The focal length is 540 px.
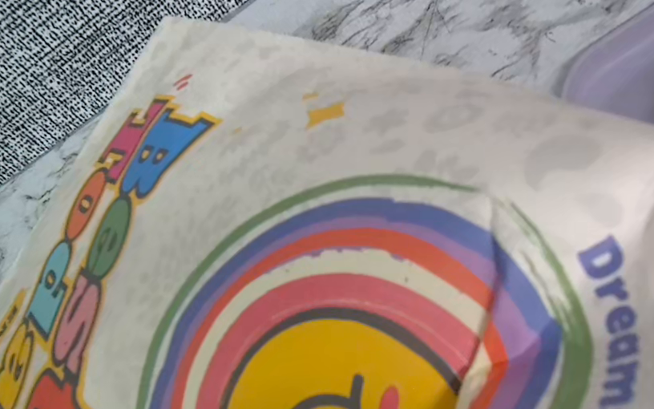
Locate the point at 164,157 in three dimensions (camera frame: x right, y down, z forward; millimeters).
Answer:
(-45, -11, 164)

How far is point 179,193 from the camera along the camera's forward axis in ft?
0.49

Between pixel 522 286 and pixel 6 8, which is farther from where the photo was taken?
pixel 6 8

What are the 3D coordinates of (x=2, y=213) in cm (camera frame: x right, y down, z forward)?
(-25.1, 1.2, 46.3)

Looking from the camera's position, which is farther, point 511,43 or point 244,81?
point 511,43

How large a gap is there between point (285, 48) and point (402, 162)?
3.11 inches

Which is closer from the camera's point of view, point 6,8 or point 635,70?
point 635,70

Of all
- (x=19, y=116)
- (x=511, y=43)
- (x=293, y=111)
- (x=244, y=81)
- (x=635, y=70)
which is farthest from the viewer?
(x=19, y=116)

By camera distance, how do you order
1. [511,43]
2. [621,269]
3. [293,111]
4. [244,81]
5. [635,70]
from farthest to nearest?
[511,43] → [635,70] → [244,81] → [293,111] → [621,269]

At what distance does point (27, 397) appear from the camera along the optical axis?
0.16 meters

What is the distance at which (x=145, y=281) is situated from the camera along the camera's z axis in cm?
14.5

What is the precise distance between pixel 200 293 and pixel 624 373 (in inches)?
3.58

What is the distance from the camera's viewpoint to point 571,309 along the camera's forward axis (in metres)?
0.08

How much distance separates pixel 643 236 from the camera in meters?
0.08

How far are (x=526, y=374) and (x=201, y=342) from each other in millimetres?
73

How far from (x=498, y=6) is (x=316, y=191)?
0.789 ft

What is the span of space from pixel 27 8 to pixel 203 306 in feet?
1.28

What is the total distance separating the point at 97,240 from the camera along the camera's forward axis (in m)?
0.17

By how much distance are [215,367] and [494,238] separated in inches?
2.55

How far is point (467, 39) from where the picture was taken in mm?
309

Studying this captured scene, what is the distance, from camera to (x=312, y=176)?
0.12 meters

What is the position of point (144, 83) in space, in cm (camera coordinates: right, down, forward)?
(-5.9, -3.6, 19.9)

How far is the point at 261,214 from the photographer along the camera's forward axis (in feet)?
0.41
